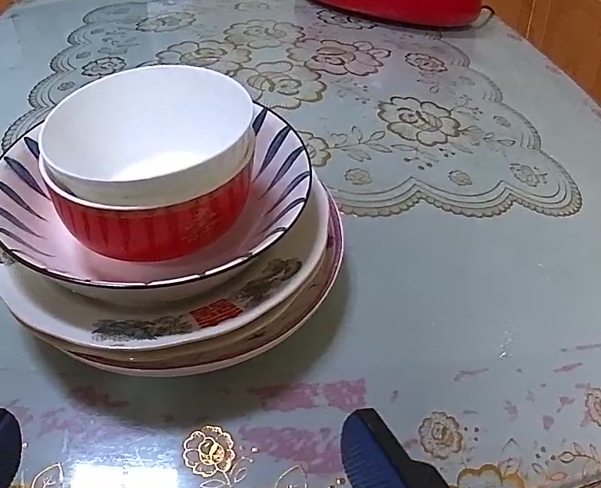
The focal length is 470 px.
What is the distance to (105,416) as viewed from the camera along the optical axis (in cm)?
21.3

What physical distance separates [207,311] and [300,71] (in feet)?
1.203

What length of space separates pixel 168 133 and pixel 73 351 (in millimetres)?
113

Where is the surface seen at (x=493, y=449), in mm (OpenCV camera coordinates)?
(109, 104, 221)

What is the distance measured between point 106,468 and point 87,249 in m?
0.117

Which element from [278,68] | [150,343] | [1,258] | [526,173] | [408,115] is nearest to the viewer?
[150,343]

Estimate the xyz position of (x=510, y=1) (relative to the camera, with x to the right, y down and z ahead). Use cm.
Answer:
(83.9, -88.8, 148.0)

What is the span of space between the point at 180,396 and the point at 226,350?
4.3 cm

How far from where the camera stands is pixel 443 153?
0.407 m

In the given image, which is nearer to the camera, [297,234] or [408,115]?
[297,234]

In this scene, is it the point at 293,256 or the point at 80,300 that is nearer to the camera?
the point at 80,300

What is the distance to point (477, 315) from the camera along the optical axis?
283 millimetres

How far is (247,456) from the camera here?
0.209 metres

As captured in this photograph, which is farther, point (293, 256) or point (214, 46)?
point (214, 46)

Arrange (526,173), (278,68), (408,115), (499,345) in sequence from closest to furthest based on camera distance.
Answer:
1. (499,345)
2. (526,173)
3. (408,115)
4. (278,68)

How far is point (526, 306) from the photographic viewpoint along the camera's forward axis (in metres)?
0.292

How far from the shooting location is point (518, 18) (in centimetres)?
152.8

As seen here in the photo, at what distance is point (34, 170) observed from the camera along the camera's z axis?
0.807 ft

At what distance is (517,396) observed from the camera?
0.245 meters

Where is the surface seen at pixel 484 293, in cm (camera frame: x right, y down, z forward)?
(12.4, 3.0, 29.7)

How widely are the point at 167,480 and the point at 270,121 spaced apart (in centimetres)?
20.4

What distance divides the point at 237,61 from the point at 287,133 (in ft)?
0.954

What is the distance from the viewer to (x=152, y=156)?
0.650ft
